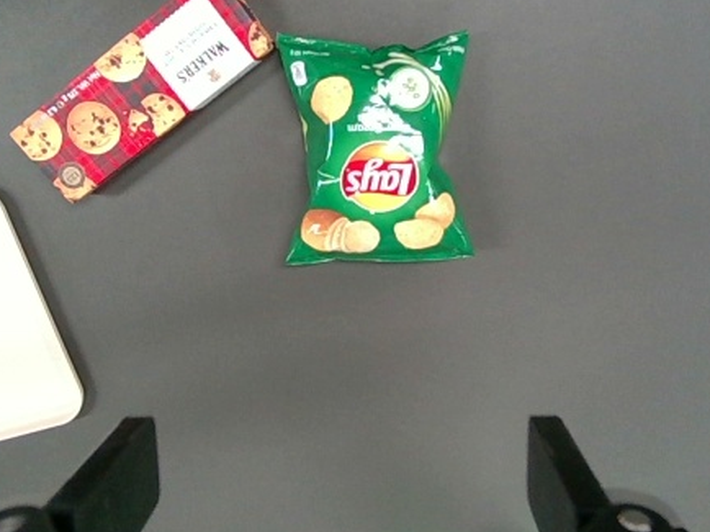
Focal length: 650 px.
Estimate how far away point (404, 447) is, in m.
0.625
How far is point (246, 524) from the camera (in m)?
0.652
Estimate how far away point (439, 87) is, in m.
0.507
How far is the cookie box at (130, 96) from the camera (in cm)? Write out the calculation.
Actual size ≈ 21.6 cm
Edge pixels: (39, 168), (246, 5)
Apparent size = √((246 − 39)² + (168 − 5)²) = 263 px
Depth = focal length × actual size / apparent size = 650 × 21.6 / 263 = 53.4 cm
